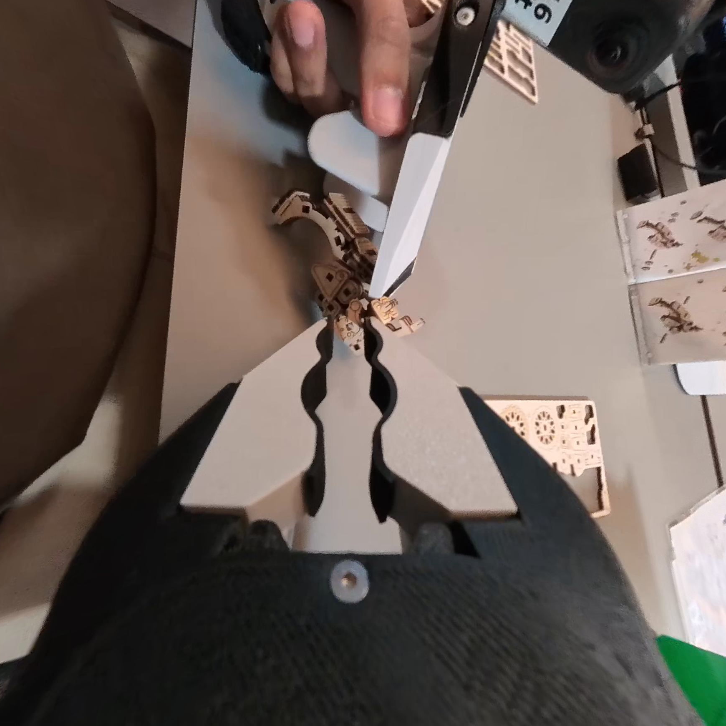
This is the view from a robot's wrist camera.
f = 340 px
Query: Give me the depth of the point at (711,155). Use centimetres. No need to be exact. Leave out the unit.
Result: 143
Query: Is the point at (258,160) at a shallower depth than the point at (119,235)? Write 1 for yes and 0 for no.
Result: 0
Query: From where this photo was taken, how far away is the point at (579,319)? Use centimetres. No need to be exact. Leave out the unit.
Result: 31
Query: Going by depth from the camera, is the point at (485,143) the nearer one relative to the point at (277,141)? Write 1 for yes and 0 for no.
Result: 0
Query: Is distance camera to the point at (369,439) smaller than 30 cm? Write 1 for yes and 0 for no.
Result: 1
